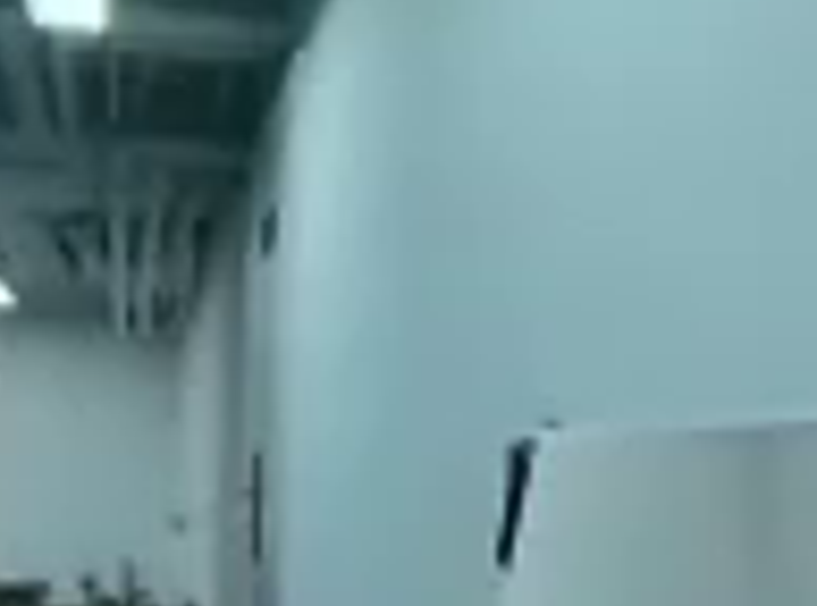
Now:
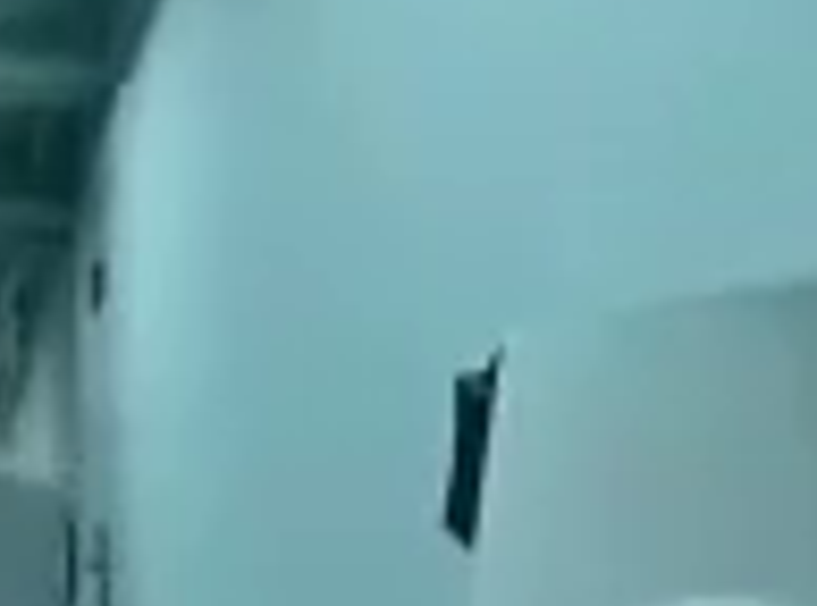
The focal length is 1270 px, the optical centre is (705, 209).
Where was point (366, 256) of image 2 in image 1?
[497, 271]
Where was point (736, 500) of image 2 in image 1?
[681, 596]
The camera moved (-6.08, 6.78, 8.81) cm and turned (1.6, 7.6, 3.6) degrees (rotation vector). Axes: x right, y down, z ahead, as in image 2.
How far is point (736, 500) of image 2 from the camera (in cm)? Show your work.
Match in image 1: (681, 596)
Lens distortion: too large to triangulate
Estimated depth ≈ 31.4 cm
